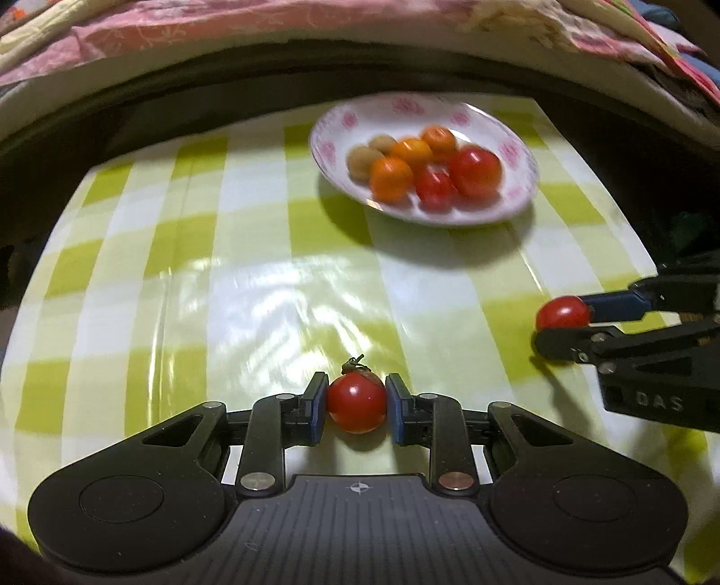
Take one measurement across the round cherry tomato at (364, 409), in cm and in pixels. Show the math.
Physical span: about 2.7 cm
Opposite edges: (340, 376), (377, 427)
Span in pixels = sqrt((377 - 340)^2 + (427 - 376)^2) = 63 px
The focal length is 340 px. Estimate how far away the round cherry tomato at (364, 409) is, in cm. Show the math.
Distance = focal length * physical span / span in pixels = 340 * 2.7 / 63 = 14.6 cm
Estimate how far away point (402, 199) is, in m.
0.233
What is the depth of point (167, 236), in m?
0.224
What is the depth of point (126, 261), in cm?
21.1
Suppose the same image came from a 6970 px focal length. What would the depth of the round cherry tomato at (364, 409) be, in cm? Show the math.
Distance = focal length * physical span / span in pixels = 6970 * 2.7 / 63 = 298.7 cm
